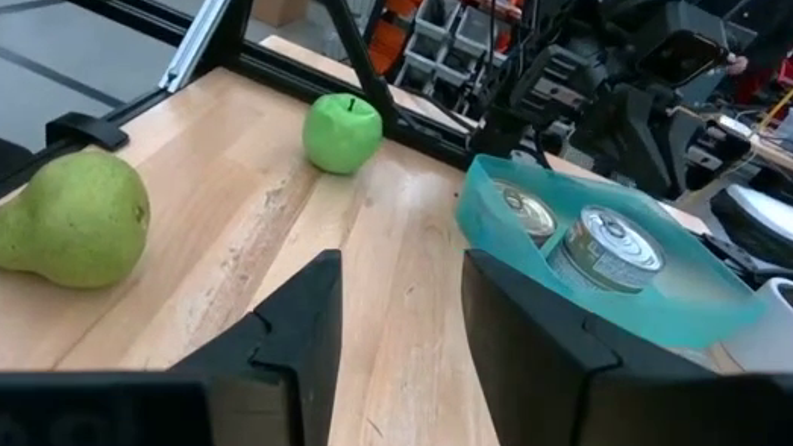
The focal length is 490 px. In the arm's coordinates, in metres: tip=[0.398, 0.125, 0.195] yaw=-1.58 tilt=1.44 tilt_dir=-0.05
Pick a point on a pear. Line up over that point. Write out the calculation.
Pear: pixel (70, 220)
Going straight down, the gripper lands: below the picture
Error right in the picture ≈ -0.132 m
Error up in the picture ≈ 0.135 m
Picture right, in the arm's axes = (cos(yaw), sin(yaw)) = (cos(-1.58), sin(-1.58)) = (-0.009, -1.000)
Picture up, in the arm's axes = (-sin(yaw), cos(yaw)) = (1.000, -0.009)
Move = error right × picture right + error up × picture up = -0.132 × (-0.009, -1.000) + 0.135 × (1.000, -0.009) = (0.136, 0.131) m
Target = tip + move = (0.398, 0.125) + (0.136, 0.131) = (0.534, 0.256) m
Length of the move = √(0.136² + 0.131²) = 0.189 m
Already lined up (within 0.02 m)? 0.189 ≥ 0.02, so no
